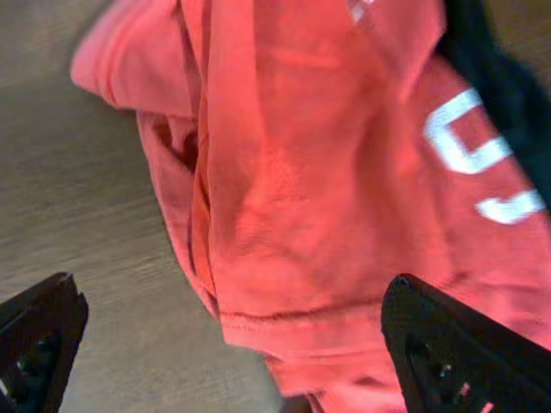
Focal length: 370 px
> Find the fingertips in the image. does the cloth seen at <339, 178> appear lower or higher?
higher
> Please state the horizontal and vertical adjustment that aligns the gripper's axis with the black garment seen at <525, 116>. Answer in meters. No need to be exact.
right by 0.12 metres, then up by 0.04 metres
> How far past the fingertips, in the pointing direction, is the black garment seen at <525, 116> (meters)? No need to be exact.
0.08 metres
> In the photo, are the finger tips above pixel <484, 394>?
yes
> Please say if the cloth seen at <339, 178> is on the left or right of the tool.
right
